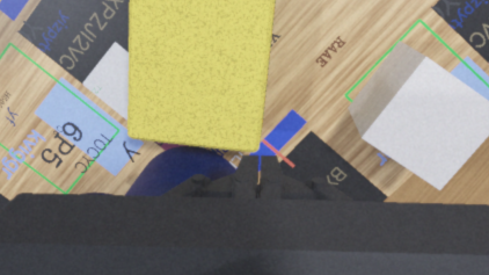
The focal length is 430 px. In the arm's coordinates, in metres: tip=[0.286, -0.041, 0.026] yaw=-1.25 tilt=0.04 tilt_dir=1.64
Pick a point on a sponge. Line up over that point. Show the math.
Sponge: pixel (199, 35)
Where the gripper would land: (268, 102)
Offset right in the picture ≈ -0.034 m
Offset up in the picture ≈ 0.045 m
Picture right, in the arm's axes = (cos(yaw), sin(yaw)) = (cos(-1.25), sin(-1.25)) = (0.315, -0.949)
Picture up, in the arm's axes = (-sin(yaw), cos(yaw)) = (0.949, 0.315)
Move = offset right × picture right + offset up × picture up = -0.034 × (0.315, -0.949) + 0.045 × (0.949, 0.315) = (0.032, 0.046) m
Target = tip + move = (0.286, -0.041) + (0.032, 0.046) = (0.318, 0.005) m
Distance to move = √(0.032² + 0.046²) = 0.056 m
Lined up before moving (within 0.02 m)? 0.056 ≥ 0.02, so no
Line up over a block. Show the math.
Block: pixel (422, 115)
Where the gripper would land: (268, 102)
Offset right in the picture ≈ 0.076 m
Offset up in the picture ≈ 0.012 m, ignoring height (the point only appears below the landing spot because of the viewpoint)
Picture right, in the arm's axes = (cos(yaw), sin(yaw)) = (cos(-1.25), sin(-1.25)) = (0.315, -0.949)
Picture up, in the arm's axes = (-sin(yaw), cos(yaw)) = (0.949, 0.315)
Move = offset right × picture right + offset up × picture up = 0.076 × (0.315, -0.949) + 0.012 × (0.949, 0.315) = (0.035, -0.068) m
Target = tip + move = (0.286, -0.041) + (0.035, -0.068) = (0.321, -0.109) m
Distance to move = √(0.035² + (-0.068)²) = 0.076 m
Lined up before moving (within 0.02 m)? 0.076 ≥ 0.02, so no
